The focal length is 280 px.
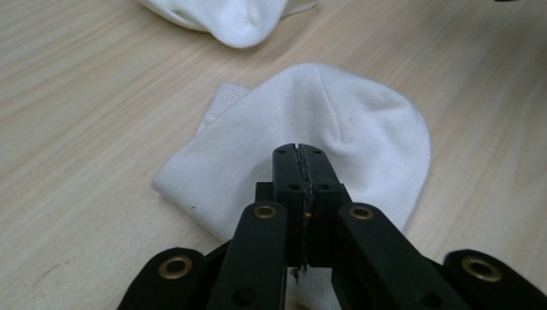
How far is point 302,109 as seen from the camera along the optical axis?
0.332 ft

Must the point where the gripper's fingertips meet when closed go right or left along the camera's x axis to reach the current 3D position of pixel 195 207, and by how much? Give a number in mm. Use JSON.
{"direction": "left", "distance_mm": 37}

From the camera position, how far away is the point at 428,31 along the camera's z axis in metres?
0.166

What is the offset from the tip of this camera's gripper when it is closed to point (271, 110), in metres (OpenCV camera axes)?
(-0.010, -0.024, -0.012)

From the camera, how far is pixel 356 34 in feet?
0.527

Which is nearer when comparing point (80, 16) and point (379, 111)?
point (379, 111)

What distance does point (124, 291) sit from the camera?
9.6 cm

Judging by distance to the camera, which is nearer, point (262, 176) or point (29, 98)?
point (262, 176)

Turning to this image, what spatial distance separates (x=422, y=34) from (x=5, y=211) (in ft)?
0.718

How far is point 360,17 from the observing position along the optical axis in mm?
168

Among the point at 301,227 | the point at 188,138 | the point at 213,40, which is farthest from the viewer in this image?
the point at 213,40

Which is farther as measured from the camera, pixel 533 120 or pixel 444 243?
pixel 533 120

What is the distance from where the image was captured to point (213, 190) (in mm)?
95

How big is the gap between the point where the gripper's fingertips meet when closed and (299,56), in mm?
71

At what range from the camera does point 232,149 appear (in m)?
0.097

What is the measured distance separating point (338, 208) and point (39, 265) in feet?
0.345

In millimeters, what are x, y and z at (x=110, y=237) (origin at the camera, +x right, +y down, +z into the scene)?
(-61, 30, 103)

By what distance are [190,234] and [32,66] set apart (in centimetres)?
11.8

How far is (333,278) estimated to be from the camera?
74mm

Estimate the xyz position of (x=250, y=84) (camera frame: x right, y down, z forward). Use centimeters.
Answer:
(-1.1, -3.5, 13.9)

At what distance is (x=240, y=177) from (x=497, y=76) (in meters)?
0.154

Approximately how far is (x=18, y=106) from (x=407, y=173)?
16.8cm

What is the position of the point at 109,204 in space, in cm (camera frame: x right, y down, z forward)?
(-6.4, 1.9, 10.8)

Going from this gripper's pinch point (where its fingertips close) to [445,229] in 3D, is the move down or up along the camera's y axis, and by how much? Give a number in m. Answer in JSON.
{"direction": "down", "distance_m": 0.022}

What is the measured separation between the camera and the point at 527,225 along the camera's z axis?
0.115 m

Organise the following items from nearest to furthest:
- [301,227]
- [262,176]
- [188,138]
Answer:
[301,227] → [262,176] → [188,138]

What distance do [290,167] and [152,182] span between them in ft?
0.199
